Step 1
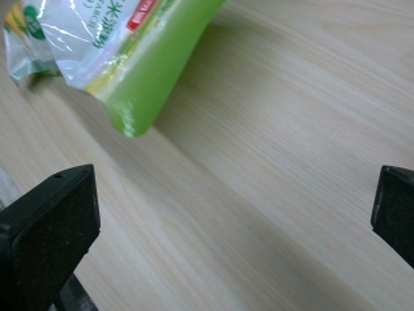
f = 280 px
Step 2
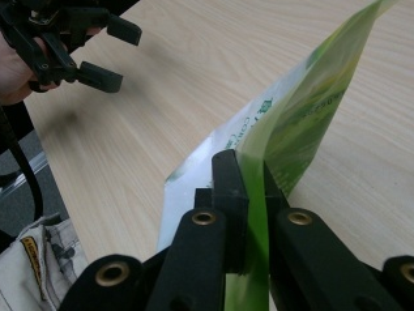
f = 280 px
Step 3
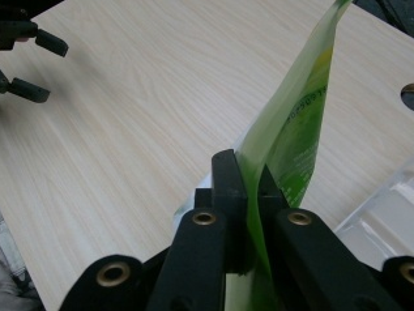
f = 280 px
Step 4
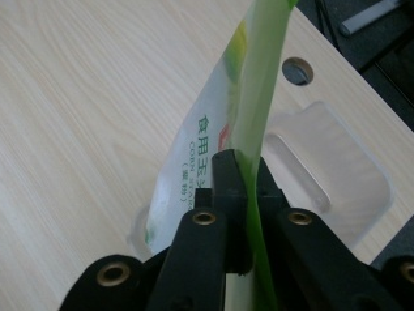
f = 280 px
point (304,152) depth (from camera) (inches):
14.2
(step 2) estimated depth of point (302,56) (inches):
12.0
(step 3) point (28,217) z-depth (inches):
13.9
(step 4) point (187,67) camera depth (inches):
15.1
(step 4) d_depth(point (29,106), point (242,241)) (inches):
10.0
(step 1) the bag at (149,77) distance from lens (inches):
6.0
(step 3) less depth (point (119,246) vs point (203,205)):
point (203,205)
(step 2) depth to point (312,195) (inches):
9.0
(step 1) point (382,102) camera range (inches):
6.7
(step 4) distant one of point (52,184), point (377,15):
point (377,15)
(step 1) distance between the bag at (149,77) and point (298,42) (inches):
4.5
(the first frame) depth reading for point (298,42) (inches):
8.0
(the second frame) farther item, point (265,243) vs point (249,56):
point (249,56)
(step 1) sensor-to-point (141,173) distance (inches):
7.8
